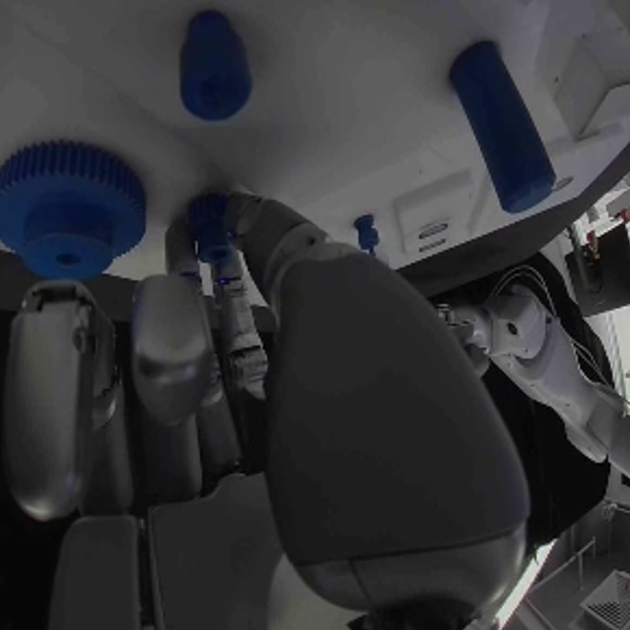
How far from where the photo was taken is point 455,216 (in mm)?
201

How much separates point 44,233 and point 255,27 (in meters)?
0.09

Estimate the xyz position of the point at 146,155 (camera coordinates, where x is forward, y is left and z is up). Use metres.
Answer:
(0.084, 0.058, 0.044)

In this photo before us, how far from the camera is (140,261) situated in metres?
0.15

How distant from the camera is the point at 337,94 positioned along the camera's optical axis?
71 mm

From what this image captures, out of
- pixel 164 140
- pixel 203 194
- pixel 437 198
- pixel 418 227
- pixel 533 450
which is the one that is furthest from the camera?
pixel 533 450

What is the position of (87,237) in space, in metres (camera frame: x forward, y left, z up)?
(0.079, 0.077, 0.020)

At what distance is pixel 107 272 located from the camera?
14.7cm

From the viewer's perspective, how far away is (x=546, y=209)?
27.5 centimetres

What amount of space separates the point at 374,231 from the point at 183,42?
0.15 metres

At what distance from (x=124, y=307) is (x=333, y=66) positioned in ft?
0.73

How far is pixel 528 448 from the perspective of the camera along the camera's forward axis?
106.9 cm

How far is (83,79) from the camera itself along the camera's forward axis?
0.05m

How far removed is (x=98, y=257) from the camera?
92 millimetres

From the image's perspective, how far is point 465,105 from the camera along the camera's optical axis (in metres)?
0.07

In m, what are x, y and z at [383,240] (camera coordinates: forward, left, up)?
(0.227, -0.055, 0.048)

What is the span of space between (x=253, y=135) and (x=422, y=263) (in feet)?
1.04

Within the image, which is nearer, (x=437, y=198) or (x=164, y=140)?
(x=164, y=140)

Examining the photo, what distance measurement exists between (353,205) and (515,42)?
0.11 m

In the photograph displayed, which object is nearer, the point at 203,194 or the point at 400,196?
the point at 203,194

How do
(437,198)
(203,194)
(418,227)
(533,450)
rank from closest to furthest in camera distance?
(203,194)
(437,198)
(418,227)
(533,450)

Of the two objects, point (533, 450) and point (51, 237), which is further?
point (533, 450)
